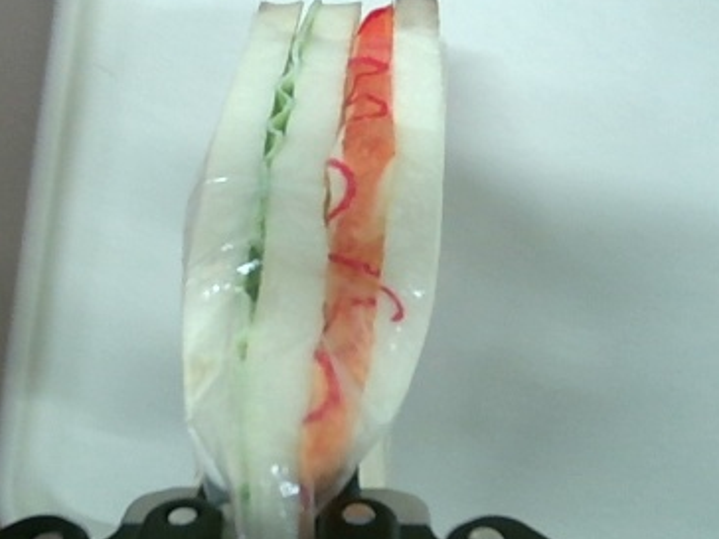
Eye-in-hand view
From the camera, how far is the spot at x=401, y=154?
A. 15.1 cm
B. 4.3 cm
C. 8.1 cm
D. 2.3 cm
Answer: A. 15.1 cm
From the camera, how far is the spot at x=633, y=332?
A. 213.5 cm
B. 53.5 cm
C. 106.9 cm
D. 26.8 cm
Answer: D. 26.8 cm
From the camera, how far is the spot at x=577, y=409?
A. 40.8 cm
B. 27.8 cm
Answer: B. 27.8 cm
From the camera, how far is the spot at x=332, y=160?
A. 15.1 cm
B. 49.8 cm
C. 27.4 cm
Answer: A. 15.1 cm
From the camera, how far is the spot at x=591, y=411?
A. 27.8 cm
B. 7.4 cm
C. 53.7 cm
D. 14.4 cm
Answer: A. 27.8 cm
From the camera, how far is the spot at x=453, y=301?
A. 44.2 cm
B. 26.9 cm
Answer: B. 26.9 cm
